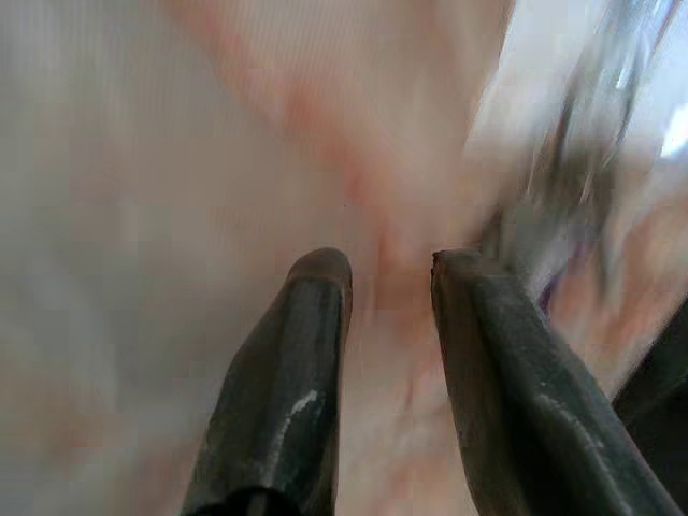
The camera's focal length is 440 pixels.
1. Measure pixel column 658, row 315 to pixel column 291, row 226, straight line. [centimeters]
25.1 centimeters
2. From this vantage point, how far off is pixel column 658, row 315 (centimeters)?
25.5 centimeters
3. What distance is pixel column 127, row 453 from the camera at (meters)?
0.125 meters
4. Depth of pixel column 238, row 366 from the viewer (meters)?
0.063 meters
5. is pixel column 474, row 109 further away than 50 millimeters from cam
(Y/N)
Y
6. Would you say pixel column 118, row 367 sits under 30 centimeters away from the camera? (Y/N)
Y
